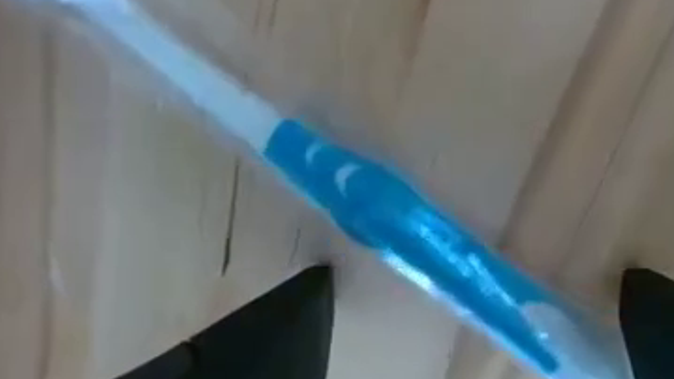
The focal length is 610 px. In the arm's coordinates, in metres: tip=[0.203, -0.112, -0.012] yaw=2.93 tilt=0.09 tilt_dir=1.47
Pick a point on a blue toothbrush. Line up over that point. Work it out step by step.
Blue toothbrush: at (367, 211)
Where the gripper would land: (480, 290)
Gap right in the picture ≈ -0.020 m
Gap up in the picture ≈ 0.016 m
Picture right, in the arm's axes = (cos(yaw), sin(yaw)) = (cos(2.93), sin(2.93)) = (-0.978, 0.210)
Picture up, in the arm's axes = (-sin(yaw), cos(yaw)) = (-0.210, -0.978)
Move = gap right × picture right + gap up × picture up = -0.020 × (-0.978, 0.210) + 0.016 × (-0.210, -0.978) = (0.016, -0.020) m
Goal = tip + move = (0.203, -0.112) + (0.016, -0.020) = (0.219, -0.132) m
Distance to move = √(0.016² + (-0.020)²) = 0.026 m
Lined up before the move (within 0.02 m)? 0.026 ≥ 0.02, so no
